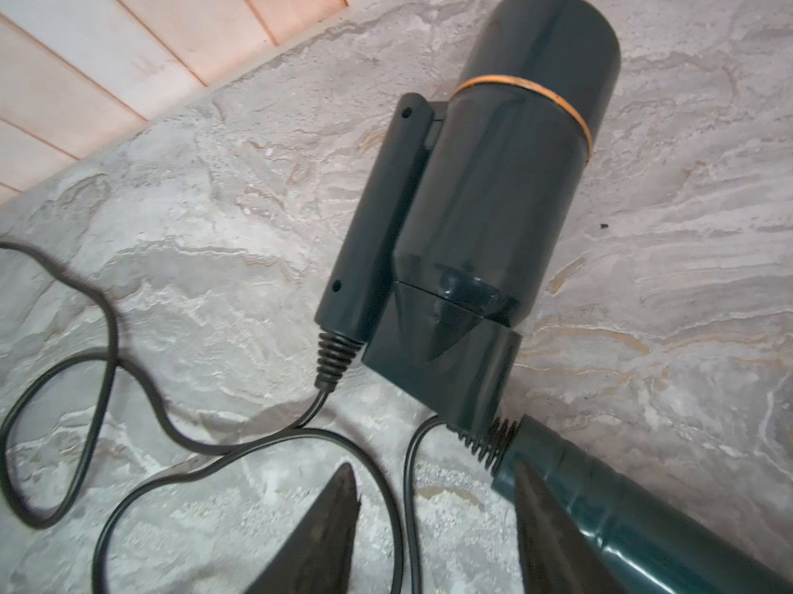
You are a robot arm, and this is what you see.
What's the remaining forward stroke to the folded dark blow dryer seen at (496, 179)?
65 millimetres
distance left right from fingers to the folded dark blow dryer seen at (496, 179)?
Right: 21 millimetres
